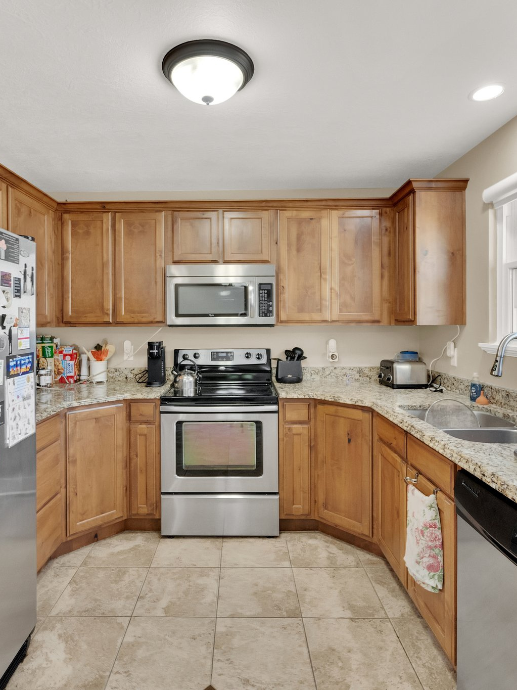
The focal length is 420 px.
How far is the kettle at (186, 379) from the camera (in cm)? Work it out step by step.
Endpoints: (188, 358), (184, 396)
Real span ≈ 26.9 cm
Span in pixels = √((188 - 184)² + (396 - 358)²) = 38 px
Distance = focal length × real span / span in pixels = 420 × 26.9 / 38 = 297.3 cm
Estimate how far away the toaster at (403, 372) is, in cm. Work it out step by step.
Endpoints: (378, 374), (427, 375)
Real span ≈ 34.6 cm
Span in pixels = √((427 - 378)² + (375 - 374)²) = 49 px
Distance = focal length × real span / span in pixels = 420 × 34.6 / 49 = 296.6 cm
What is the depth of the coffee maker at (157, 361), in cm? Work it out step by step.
Endpoints: (156, 341), (156, 386)
Real span ≈ 34.1 cm
Span in pixels = 386 - 341 = 45 px
Distance = focal length × real span / span in pixels = 420 × 34.1 / 45 = 318.3 cm
